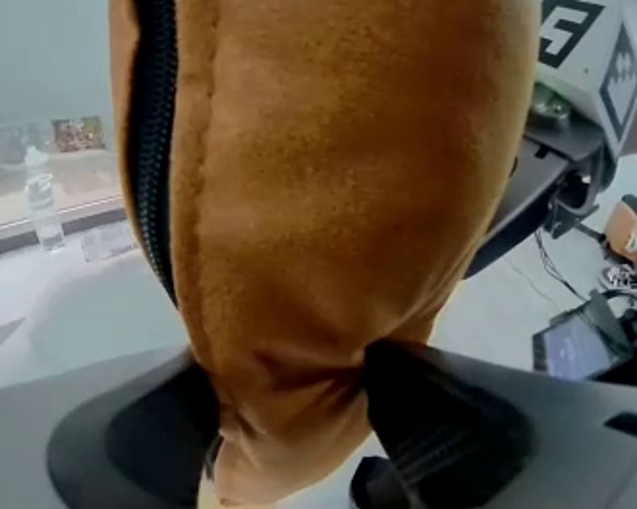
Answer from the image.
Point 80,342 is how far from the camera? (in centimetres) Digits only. 48.9
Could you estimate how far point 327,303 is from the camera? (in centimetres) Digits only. 7.2
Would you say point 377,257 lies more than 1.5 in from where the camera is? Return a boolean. true
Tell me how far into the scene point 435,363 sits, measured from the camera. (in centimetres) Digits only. 7.2
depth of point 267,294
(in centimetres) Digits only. 6.7
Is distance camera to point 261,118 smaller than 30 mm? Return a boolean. false
